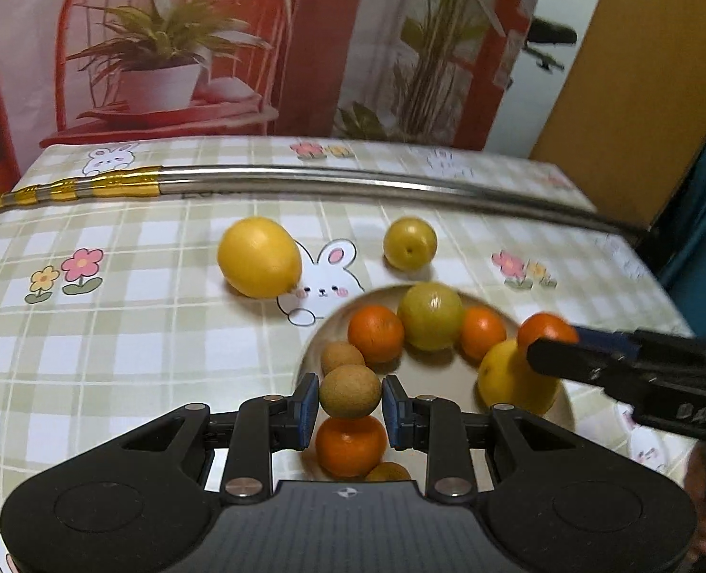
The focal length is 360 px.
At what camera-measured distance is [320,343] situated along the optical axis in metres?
0.209

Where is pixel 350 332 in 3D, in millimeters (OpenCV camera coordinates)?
(-1, 28, 217)

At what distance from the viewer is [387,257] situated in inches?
11.36

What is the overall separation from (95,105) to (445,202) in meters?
0.575

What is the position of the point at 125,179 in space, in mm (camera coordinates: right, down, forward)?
(-218, -105, 282)

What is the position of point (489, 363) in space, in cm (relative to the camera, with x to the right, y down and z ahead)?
(8.1, 4.5, 19.6)

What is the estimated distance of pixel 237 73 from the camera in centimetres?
49.8

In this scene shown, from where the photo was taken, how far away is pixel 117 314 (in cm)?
21.2

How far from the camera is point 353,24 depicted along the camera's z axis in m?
0.487

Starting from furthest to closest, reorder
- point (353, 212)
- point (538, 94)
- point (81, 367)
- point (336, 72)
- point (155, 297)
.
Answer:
point (538, 94) > point (336, 72) > point (353, 212) > point (155, 297) > point (81, 367)

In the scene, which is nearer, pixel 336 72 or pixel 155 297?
pixel 155 297

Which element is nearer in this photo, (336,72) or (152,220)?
(152,220)

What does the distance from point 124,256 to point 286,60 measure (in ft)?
1.471

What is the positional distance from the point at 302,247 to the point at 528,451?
250 mm

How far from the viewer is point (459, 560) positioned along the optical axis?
0.041 meters

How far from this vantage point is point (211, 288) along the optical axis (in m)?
0.245

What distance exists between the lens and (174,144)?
0.380 metres

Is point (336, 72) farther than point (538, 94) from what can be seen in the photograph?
No

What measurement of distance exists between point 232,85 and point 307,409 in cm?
58.6

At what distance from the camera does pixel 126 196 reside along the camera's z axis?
29.2 cm

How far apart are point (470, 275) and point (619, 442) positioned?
0.687 ft

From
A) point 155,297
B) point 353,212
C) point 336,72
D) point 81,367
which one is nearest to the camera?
point 81,367

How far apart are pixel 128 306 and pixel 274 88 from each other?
0.484 m
